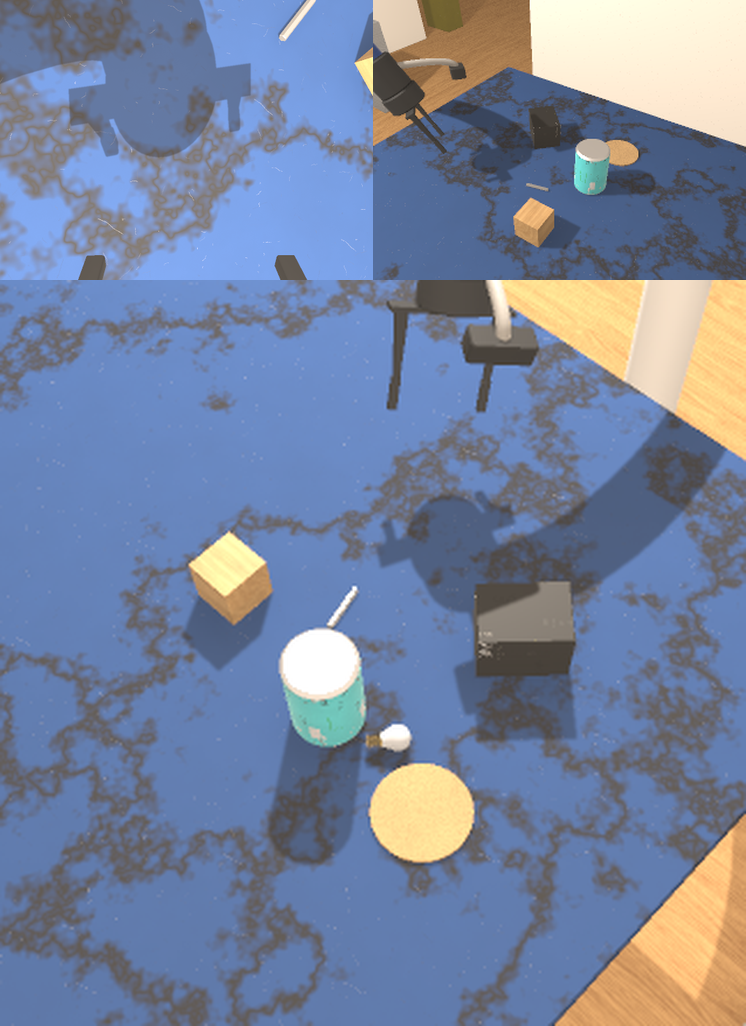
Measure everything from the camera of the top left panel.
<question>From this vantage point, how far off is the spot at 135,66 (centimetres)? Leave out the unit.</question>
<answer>21.5</answer>
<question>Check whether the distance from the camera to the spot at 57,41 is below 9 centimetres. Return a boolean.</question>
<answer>false</answer>
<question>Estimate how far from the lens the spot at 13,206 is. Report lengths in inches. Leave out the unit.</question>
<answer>7.4</answer>
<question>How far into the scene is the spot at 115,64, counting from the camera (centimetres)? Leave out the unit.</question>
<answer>21.0</answer>
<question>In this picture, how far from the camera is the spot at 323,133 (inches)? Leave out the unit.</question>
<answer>10.6</answer>
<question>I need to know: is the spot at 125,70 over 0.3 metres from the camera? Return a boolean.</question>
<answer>false</answer>
